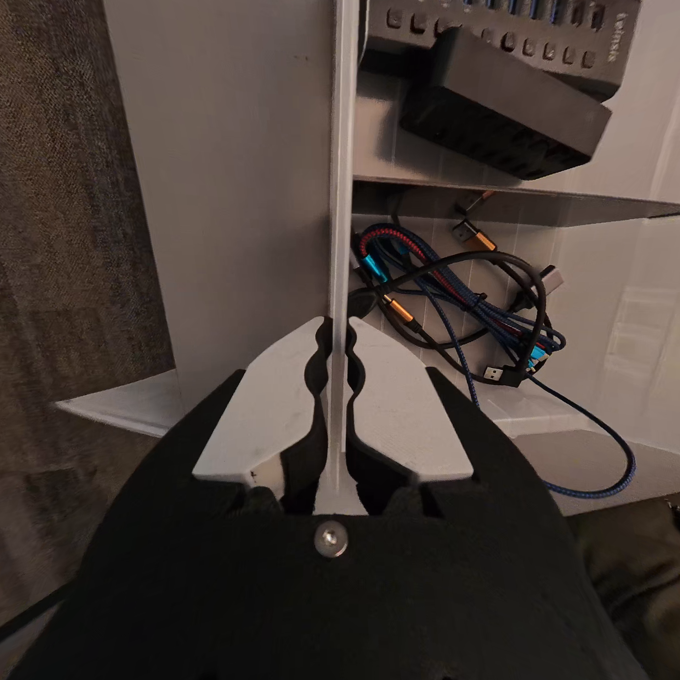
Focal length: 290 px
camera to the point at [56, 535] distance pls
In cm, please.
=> 96.6 cm
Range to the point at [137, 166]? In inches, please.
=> 6.5 in
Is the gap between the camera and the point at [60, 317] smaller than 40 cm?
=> no
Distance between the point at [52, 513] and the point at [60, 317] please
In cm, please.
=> 67.6 cm
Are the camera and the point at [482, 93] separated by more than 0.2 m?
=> no
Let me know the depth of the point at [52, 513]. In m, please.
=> 0.945 m
